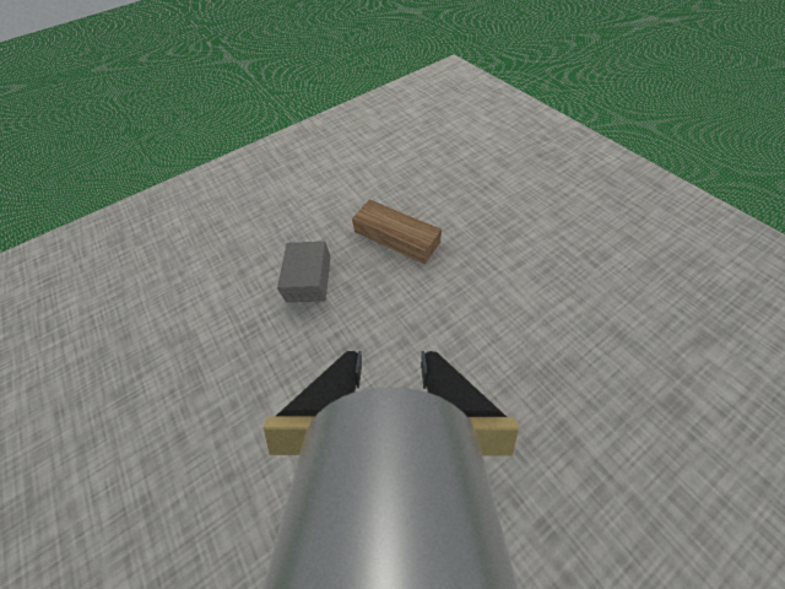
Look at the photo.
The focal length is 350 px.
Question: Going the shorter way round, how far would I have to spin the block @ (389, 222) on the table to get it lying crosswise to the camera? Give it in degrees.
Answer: approx. 33 deg

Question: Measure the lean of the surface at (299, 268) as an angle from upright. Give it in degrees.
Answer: approx. 90 deg

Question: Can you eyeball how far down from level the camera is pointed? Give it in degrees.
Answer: approx. 58 deg

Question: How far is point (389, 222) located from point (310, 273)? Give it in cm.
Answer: approx. 10.6 cm

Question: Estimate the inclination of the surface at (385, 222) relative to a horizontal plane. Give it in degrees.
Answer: approx. 0 deg

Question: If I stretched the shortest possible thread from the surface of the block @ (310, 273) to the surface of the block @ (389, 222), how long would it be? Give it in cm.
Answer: approx. 4.5 cm

